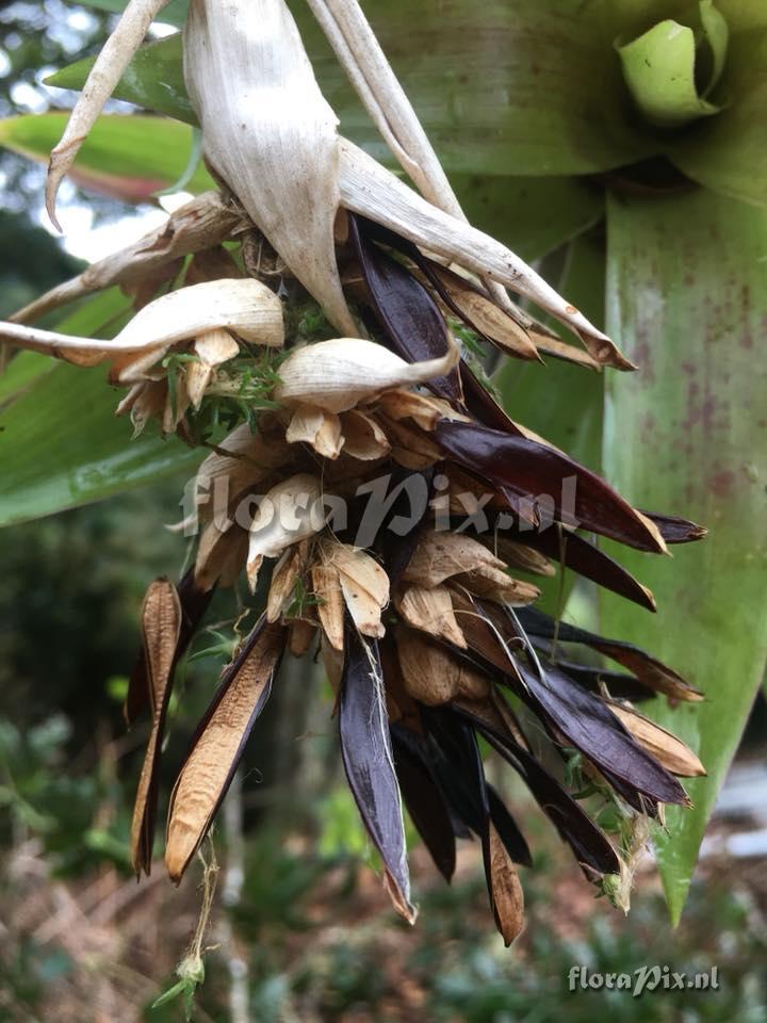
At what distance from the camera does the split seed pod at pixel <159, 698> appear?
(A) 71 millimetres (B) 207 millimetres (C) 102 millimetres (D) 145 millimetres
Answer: B
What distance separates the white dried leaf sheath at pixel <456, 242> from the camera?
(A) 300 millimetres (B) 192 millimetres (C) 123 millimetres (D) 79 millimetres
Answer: B
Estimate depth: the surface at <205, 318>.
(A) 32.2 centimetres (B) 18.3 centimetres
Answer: B
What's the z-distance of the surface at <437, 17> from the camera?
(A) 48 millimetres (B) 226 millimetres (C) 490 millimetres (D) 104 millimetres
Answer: B
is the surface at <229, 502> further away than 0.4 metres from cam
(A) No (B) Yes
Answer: A
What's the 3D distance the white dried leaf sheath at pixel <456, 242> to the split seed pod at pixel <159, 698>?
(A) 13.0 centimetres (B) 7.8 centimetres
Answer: B
